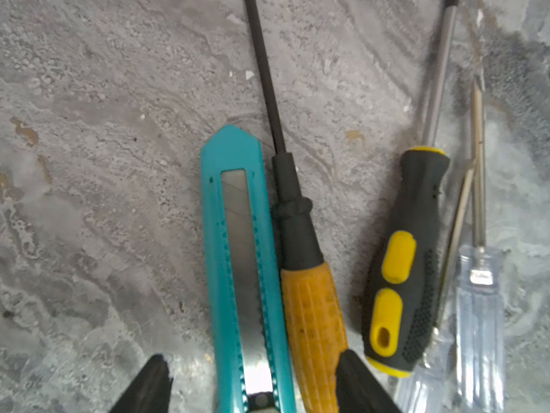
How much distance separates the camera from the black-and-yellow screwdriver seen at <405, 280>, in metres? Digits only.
0.120

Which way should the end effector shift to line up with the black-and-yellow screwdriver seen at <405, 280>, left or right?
right

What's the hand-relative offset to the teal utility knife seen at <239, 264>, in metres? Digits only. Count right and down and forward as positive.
[-0.004, -0.007, +0.038]

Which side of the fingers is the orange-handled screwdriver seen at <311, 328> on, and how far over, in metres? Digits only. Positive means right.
+0.023

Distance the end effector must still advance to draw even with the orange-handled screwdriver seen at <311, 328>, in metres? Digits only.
0.022

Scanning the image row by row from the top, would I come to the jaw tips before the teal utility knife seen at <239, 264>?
no

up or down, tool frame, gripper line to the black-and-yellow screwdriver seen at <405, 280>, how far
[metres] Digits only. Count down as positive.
-0.005

